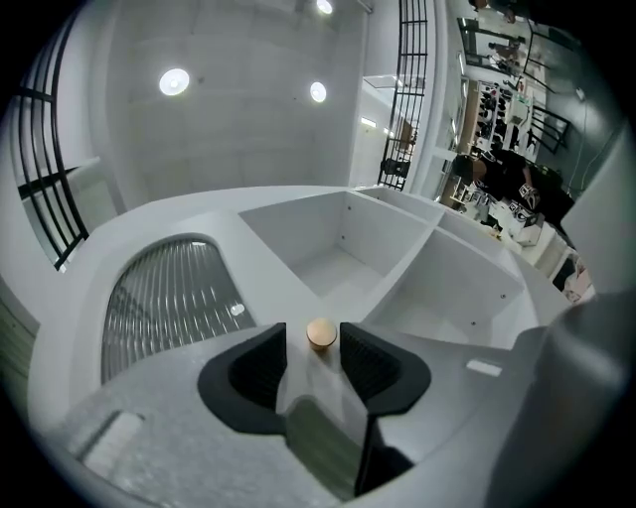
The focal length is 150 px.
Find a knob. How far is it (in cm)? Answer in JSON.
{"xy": [321, 333], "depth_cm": 10.0}
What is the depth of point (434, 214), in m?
0.54
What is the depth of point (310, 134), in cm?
408.9
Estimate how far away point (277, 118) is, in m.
3.31
